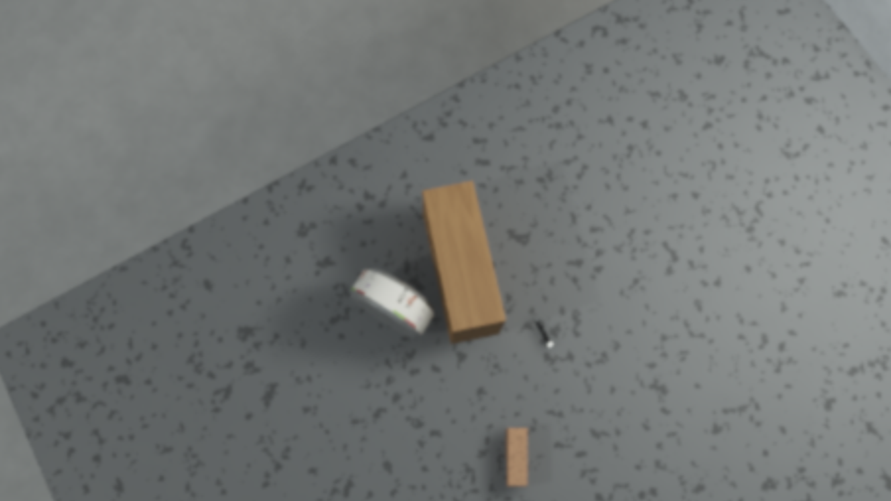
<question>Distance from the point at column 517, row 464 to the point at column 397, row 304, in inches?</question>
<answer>7.9 inches</answer>
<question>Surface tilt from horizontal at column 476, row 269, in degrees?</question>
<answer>0 deg</answer>
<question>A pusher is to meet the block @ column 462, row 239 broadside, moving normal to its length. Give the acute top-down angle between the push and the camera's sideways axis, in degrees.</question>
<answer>15 deg</answer>
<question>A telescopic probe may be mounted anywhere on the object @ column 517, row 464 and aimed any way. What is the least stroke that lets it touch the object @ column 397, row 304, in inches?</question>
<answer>5.0 inches</answer>
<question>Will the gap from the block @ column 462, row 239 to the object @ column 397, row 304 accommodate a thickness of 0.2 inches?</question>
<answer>yes</answer>
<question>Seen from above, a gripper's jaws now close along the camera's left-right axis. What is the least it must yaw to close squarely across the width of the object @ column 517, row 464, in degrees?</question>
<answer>2 deg</answer>
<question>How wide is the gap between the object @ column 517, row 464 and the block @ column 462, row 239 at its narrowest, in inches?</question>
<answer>3.8 inches</answer>
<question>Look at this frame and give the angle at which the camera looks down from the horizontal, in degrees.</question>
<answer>75 deg</answer>
